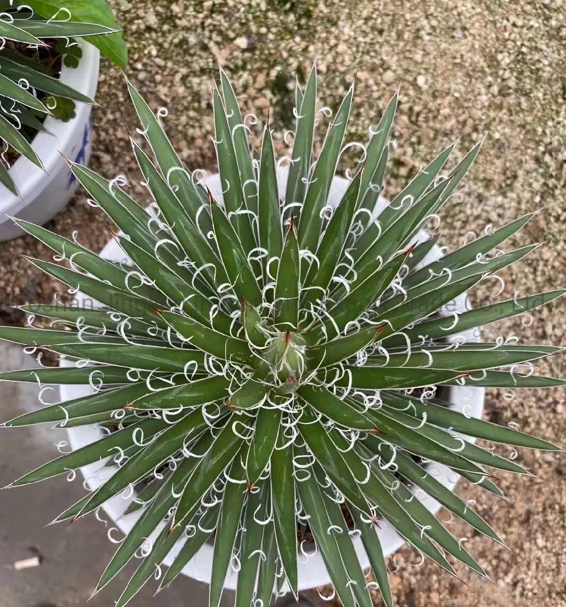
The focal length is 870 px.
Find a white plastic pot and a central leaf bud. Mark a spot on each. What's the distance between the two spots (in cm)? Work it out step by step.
White plastic pot: pixel (315, 561), depth: about 47.2 cm
Central leaf bud: pixel (287, 357), depth: about 37.5 cm
Gap across the image: about 11.8 cm
Depth gap = 47.2 - 37.5 = 9.7 cm
Total distance = sqrt(gap across the image^2 + depth gap^2) = sqrt(11.8^2 + 9.7^2) = 15.3 cm
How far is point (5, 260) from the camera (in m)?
0.624
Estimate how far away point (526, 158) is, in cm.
63.8
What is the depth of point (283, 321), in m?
0.387
